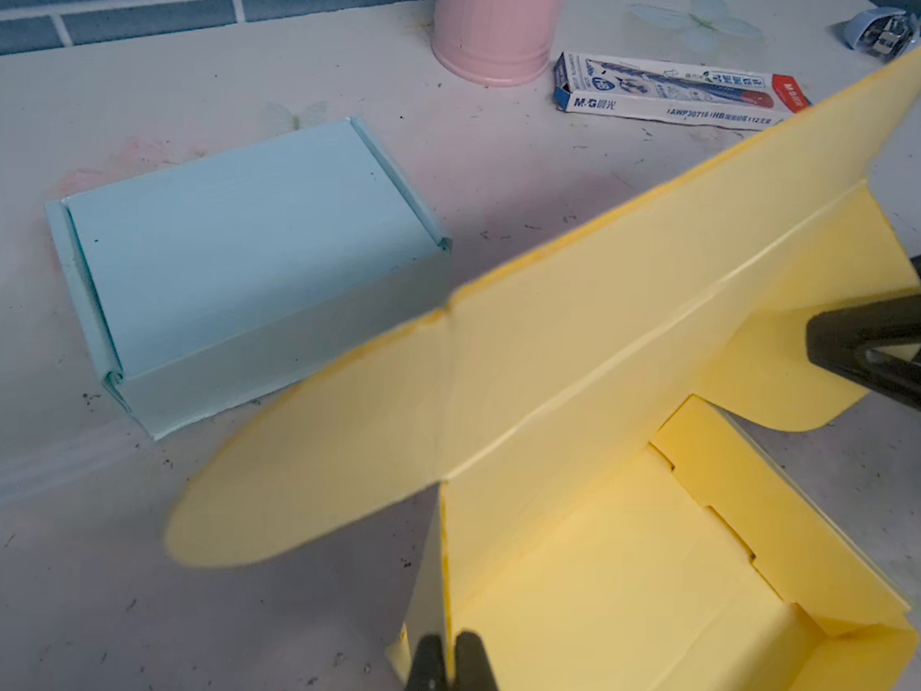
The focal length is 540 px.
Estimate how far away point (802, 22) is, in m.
0.509
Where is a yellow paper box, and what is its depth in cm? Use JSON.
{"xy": [700, 638], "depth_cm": 21.6}
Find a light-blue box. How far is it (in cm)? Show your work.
Pixel: (243, 262)
Endpoints: (82, 327), (431, 212)
Size in pixels = sqrt((431 - 82)^2 + (327 - 212)^2) = 367 px
Real size: about 15.6 cm
Distance = focal length * real size / size in pixels = 540 * 15.6 / 367 = 23.0 cm
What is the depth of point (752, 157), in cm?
10.1
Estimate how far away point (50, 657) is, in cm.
19.4
